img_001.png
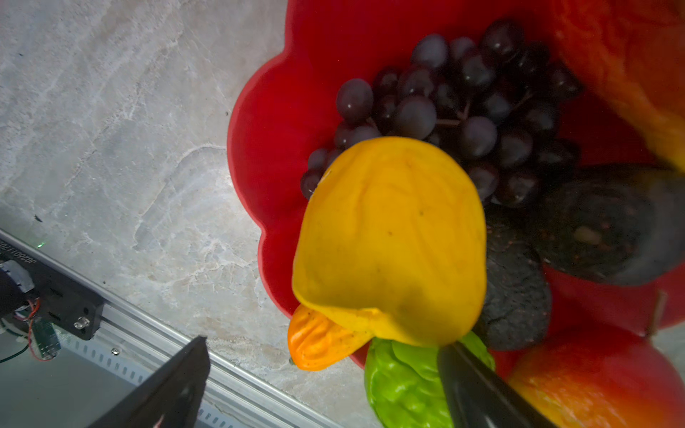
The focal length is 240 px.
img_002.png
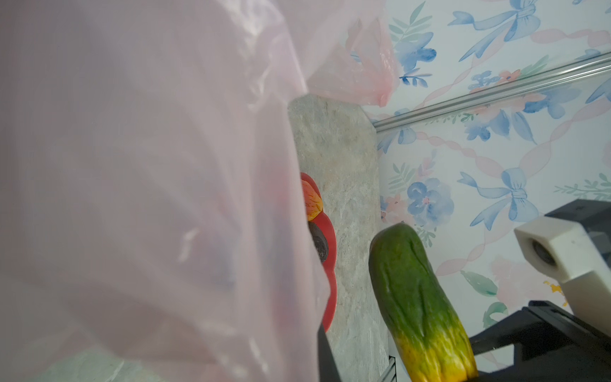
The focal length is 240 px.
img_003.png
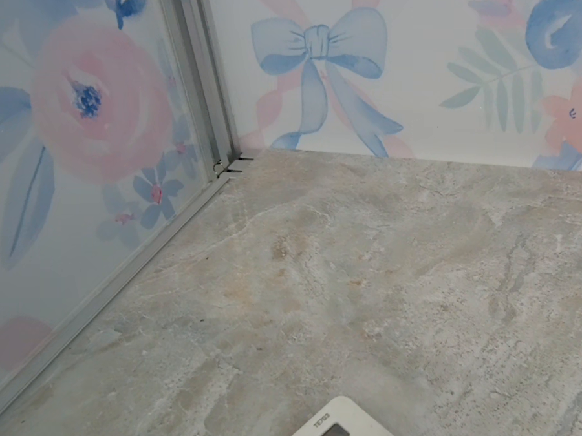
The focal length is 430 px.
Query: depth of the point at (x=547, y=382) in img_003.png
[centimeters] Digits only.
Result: 20.4
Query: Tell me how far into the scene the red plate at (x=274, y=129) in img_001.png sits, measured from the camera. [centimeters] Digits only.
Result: 13.5
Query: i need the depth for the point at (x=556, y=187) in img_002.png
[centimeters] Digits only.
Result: 59.5
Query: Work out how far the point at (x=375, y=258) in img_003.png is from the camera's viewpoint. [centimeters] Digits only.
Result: 31.8
